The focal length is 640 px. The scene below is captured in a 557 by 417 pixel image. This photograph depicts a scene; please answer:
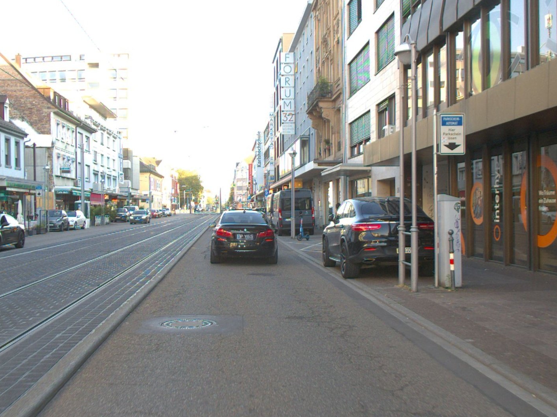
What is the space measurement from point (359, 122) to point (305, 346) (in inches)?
1075

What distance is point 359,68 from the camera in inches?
1325

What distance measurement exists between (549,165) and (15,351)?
38.4ft

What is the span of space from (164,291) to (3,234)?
47.3 feet

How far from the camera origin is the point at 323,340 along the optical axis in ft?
25.4

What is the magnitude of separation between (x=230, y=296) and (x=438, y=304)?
11.8 ft

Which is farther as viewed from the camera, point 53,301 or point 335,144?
point 335,144

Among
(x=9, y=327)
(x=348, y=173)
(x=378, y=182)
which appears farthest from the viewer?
(x=348, y=173)

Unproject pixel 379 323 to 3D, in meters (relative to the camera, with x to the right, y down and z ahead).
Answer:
(1.40, 1.52, 8.98)

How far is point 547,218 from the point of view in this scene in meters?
14.7

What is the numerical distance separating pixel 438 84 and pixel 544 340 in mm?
14715

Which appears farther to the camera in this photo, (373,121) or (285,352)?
(373,121)

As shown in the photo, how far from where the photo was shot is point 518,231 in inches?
634

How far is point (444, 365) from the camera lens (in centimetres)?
656

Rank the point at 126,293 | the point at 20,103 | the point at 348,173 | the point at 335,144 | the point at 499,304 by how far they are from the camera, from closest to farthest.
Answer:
the point at 499,304 → the point at 126,293 → the point at 348,173 → the point at 335,144 → the point at 20,103

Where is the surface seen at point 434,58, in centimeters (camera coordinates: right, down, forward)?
(513, -473, 2138)

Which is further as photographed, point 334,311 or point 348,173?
point 348,173

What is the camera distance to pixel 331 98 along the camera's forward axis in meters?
39.6

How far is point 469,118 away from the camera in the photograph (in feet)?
46.7

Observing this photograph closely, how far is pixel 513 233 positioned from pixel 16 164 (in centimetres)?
4181

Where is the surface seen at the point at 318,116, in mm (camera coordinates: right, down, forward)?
(2704, -5996, 43523)

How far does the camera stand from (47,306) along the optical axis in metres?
9.67

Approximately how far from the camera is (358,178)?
110ft
